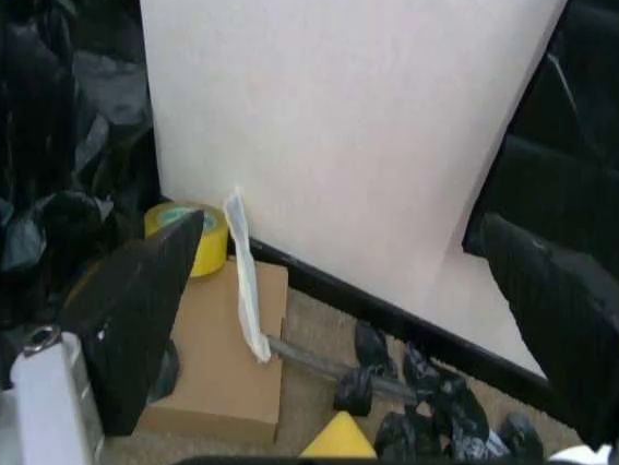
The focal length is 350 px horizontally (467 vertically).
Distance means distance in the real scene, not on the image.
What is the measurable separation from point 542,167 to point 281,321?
1.166ft

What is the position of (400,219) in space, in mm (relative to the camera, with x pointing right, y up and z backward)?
(125, 13, -486)

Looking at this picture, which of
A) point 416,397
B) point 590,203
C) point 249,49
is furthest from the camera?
point 416,397

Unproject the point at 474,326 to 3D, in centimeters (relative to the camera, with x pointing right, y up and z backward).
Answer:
(25.3, -10.9, -54.1)

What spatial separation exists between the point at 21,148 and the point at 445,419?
2.041 ft

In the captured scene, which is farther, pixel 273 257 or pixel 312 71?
pixel 273 257

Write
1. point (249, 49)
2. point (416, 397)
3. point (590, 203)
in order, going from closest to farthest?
point (590, 203)
point (249, 49)
point (416, 397)

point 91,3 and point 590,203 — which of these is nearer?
point 590,203

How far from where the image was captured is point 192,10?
1.409 feet

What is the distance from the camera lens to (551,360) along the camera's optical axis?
9.5cm

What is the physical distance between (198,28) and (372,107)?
23.0cm

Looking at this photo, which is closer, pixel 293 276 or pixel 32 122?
pixel 32 122

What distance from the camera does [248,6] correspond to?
1.335ft

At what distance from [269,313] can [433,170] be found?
27.2 cm

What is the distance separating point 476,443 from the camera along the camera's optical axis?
525 mm

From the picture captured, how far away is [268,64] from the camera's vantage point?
0.435m

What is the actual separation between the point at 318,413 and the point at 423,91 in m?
0.355

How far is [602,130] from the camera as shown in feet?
1.067

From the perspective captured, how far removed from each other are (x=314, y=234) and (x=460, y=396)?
0.302m

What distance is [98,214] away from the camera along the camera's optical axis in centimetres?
45.5

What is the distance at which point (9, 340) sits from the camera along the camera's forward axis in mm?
385

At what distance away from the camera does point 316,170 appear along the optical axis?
490 millimetres

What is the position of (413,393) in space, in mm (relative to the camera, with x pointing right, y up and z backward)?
(160, -186, -547)
